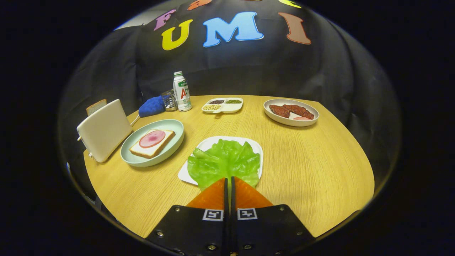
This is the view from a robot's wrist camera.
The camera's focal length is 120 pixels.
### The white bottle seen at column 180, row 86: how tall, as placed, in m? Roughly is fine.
0.21 metres

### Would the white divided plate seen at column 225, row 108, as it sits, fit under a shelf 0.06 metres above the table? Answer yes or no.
yes

